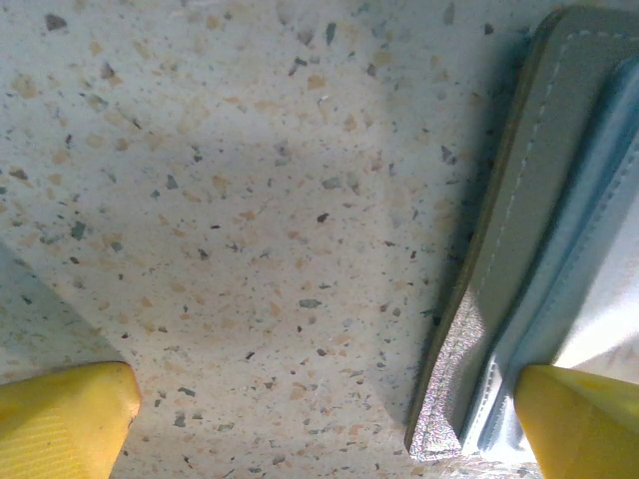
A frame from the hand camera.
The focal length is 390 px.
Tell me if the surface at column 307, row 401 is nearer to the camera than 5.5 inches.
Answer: Yes.
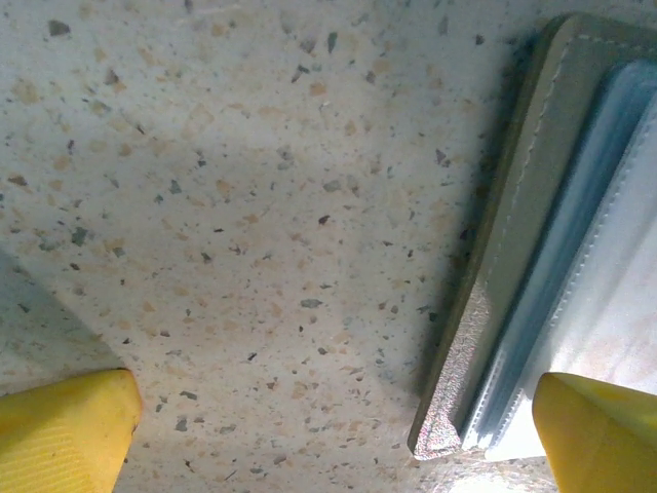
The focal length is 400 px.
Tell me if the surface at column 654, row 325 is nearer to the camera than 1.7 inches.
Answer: No.
